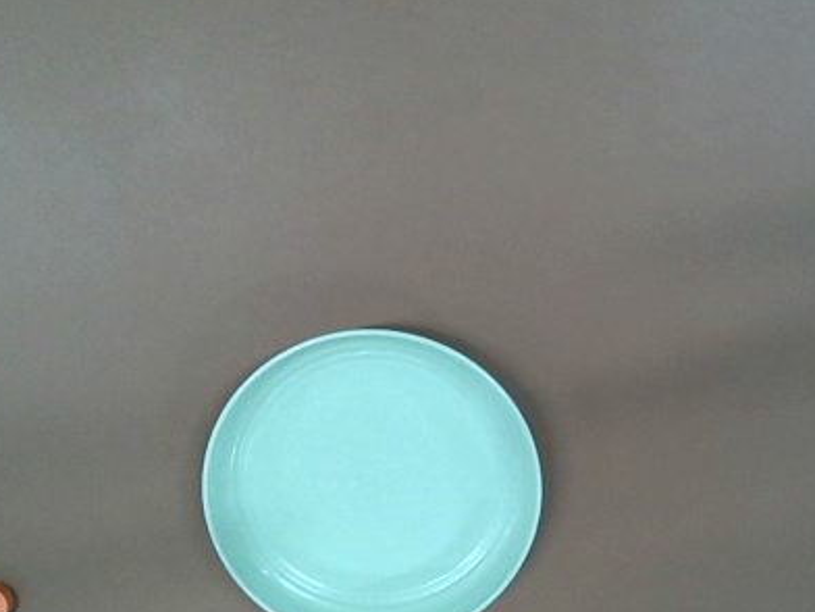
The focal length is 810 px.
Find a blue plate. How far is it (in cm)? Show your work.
Position in the image: (375, 477)
Edges: (256, 372), (488, 604)
Size in pixels = √((488 − 256)² + (604 − 372)²) = 328 px
True size ≈ 19.9 cm
Distance from the camera = focal length × true size / size in pixels = 810 × 19.9 / 328 = 49.1 cm
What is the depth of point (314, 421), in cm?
48.1
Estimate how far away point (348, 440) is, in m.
0.484
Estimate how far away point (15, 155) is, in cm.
44.5
